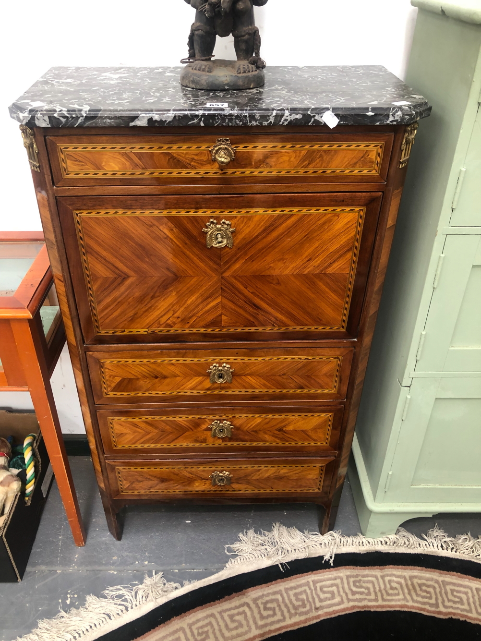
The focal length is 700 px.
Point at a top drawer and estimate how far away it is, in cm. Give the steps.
Pixel: (206, 168)
Endpoints: (53, 161), (388, 158)
Size in the image = sqrt((388 - 53)^2 + (161 - 158)^2) = 335 px
Real size ≈ 66.6 cm
Depth = focal length * real size / size in the image = 700 * 66.6 / 335 = 139.2 cm
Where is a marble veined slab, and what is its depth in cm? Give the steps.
Pixel: (227, 107)
Endpoints: (9, 107), (423, 98)
Size in the image = sqrt((423 - 9)^2 + (107 - 98)^2) = 414 px
Real size ≈ 82.7 cm
Depth = focal length * real size / size in the image = 700 * 82.7 / 414 = 139.8 cm
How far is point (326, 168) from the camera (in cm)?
141.5
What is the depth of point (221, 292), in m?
1.545
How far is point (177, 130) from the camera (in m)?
1.362
